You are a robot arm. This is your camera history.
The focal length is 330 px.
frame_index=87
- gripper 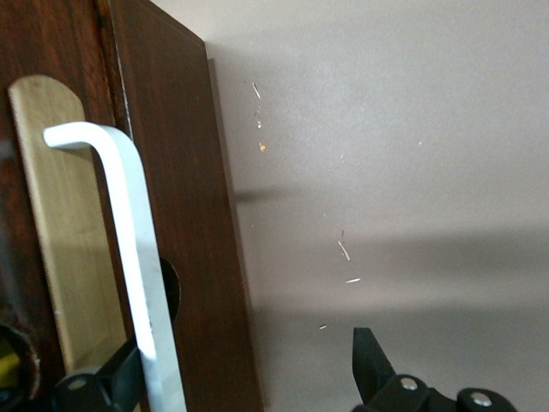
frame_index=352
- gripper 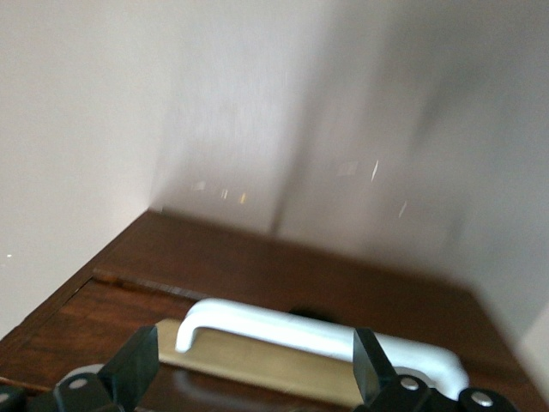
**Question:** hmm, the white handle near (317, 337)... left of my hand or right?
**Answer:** right

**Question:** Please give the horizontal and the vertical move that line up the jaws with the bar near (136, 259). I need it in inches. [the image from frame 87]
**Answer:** 1.6 left / 1.9 up

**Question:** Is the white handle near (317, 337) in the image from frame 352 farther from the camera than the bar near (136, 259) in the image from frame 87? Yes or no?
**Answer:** Yes

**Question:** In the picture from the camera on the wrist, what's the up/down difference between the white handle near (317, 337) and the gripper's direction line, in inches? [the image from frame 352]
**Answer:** 0.3 down

